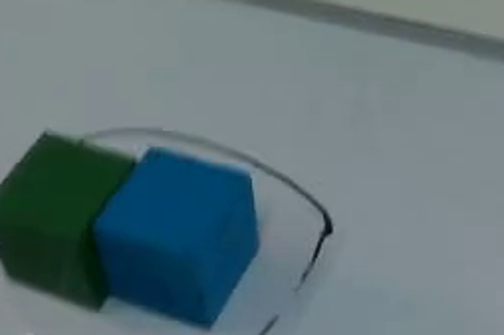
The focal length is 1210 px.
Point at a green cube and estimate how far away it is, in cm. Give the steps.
Pixel: (46, 203)
Edges: (34, 286), (78, 140)
Span in pixels = sqrt((78 - 34)^2 + (286 - 140)^2) = 152 px
Actual span ≈ 6.6 cm
Distance from the camera = focal length * actual span / span in pixels = 1210 * 6.6 / 152 = 52.5 cm
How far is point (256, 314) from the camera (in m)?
0.52
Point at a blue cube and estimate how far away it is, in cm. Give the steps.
Pixel: (177, 232)
Edges: (152, 307), (200, 160)
Span in pixels = sqrt((200 - 152)^2 + (307 - 160)^2) = 155 px
Actual span ≈ 6.5 cm
Distance from the camera = focal length * actual span / span in pixels = 1210 * 6.5 / 155 = 50.7 cm
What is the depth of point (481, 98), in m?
0.61
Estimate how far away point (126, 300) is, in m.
0.52
